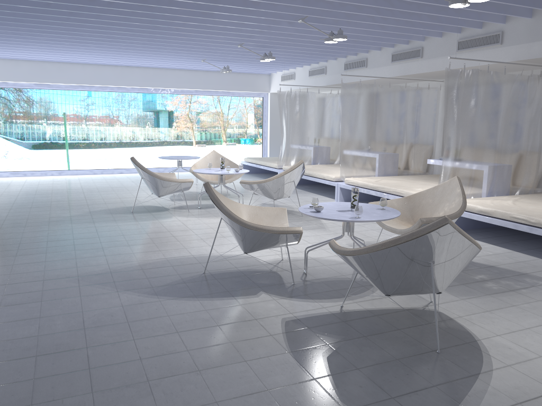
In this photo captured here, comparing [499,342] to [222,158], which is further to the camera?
[222,158]

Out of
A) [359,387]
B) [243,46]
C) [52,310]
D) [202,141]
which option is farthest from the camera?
[202,141]

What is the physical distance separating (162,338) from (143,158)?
1068 cm

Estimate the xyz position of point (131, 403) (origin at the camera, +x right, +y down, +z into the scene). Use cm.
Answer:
(-62, 89, 207)

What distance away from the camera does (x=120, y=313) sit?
3.04 meters

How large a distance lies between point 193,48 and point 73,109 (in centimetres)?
536

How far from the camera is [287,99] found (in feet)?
30.3

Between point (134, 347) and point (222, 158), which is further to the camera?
point (222, 158)

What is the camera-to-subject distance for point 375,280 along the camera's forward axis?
2.79 m

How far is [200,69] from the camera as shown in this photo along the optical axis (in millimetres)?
11237

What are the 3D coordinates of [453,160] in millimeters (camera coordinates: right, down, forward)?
(2103, -484, 5397)

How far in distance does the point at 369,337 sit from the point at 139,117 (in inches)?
437

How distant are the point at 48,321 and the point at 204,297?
1.01 metres

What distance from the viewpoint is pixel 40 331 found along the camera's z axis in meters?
2.77

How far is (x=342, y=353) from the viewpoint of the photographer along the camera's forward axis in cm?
255

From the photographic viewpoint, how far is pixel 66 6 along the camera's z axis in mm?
5297

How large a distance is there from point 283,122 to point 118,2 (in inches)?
182

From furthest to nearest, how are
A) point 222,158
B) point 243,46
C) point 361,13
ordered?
point 243,46
point 222,158
point 361,13

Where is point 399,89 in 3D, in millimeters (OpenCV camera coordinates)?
(2092, -1859, 7652)

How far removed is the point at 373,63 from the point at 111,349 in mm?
6919

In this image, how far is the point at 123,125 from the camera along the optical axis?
12439mm

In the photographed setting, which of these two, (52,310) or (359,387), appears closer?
(359,387)

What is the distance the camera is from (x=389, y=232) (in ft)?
17.7
